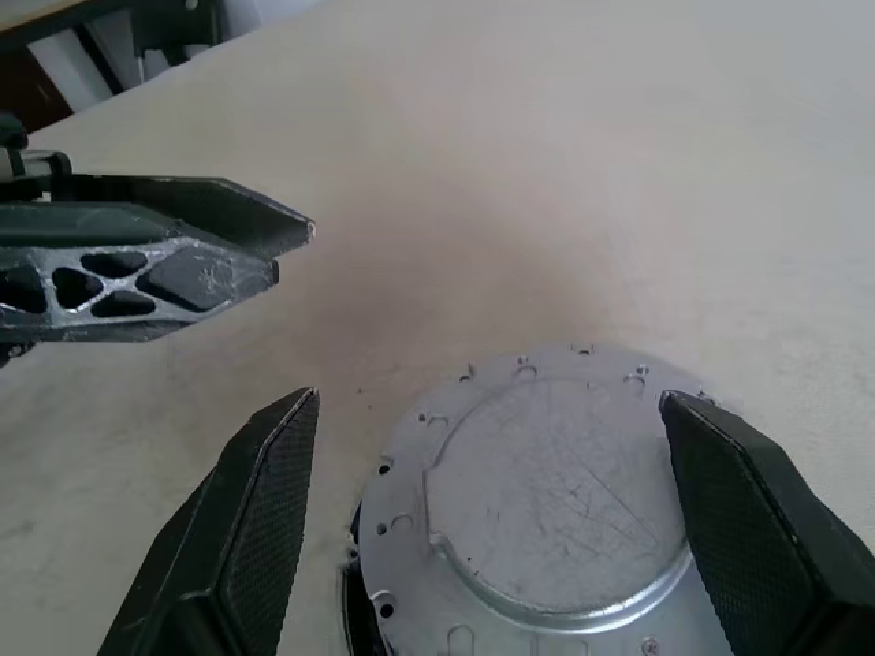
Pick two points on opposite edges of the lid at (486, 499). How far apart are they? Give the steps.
Physical span ≈ 6.0 cm
Edges: (361, 499), (678, 499)
Span in the image = 678 - 361 = 317 px
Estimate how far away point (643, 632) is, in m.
0.081
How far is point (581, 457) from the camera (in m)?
0.097
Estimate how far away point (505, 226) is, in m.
0.212
